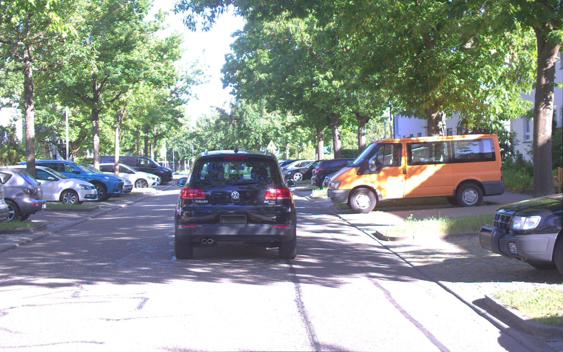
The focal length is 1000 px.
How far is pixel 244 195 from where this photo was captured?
14.1 m

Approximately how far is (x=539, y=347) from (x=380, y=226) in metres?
13.6

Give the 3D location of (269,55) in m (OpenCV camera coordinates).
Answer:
(-0.63, -6.84, 59.40)

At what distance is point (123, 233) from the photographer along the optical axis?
68.1 feet

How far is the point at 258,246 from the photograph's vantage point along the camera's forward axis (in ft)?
48.7

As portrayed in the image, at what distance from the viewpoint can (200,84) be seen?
79420 millimetres

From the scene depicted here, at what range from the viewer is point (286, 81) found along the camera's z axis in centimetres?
5231

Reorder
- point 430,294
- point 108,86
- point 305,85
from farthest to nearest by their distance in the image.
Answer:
1. point 305,85
2. point 108,86
3. point 430,294

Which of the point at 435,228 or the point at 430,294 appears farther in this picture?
the point at 435,228

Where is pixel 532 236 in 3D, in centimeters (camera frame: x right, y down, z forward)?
(293, 74, 1167)

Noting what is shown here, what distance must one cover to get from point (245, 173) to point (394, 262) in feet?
8.53

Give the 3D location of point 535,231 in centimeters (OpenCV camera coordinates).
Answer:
(296, 68, 1160)

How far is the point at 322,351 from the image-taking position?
7913mm

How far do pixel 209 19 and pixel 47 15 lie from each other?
685 cm

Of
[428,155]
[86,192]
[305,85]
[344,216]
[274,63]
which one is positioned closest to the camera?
[344,216]

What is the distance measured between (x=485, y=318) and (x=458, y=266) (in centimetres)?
408

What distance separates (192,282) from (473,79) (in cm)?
1810

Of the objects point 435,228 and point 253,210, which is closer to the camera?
point 253,210

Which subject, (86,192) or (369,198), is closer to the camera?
(369,198)

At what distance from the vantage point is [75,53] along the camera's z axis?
2915 centimetres

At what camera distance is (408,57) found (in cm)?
2924

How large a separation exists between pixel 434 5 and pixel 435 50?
2081 millimetres

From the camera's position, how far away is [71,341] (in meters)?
8.40
